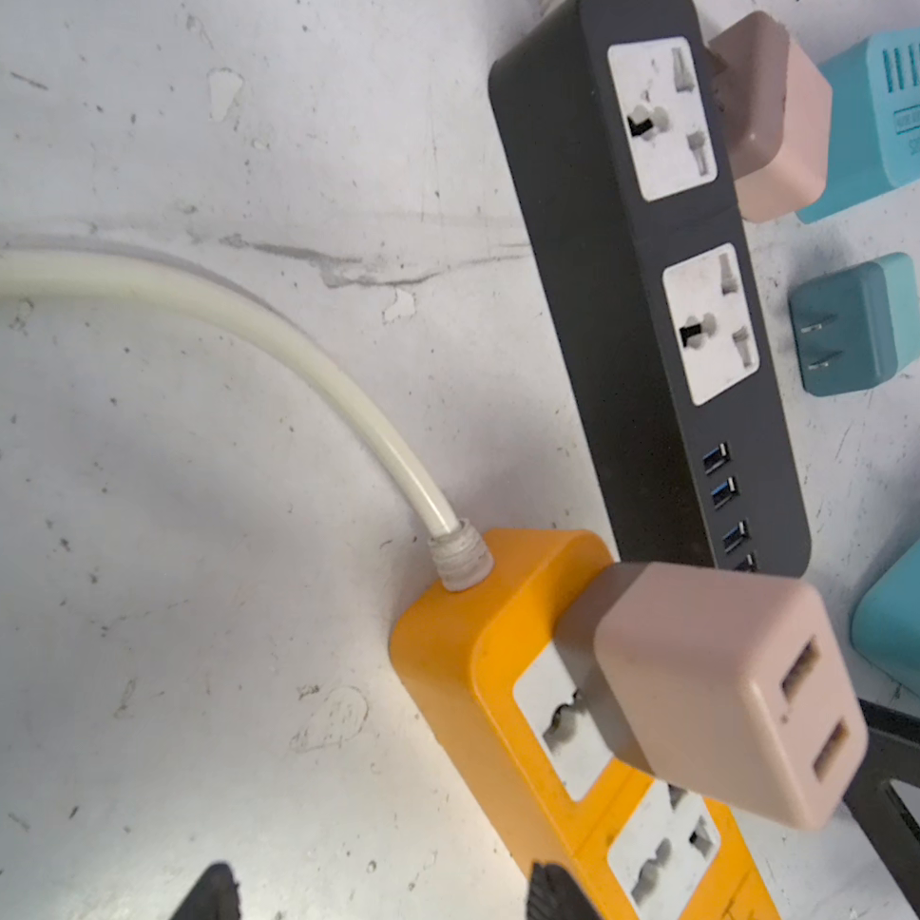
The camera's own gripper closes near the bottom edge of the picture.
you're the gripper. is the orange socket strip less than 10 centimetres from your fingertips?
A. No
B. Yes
B. Yes
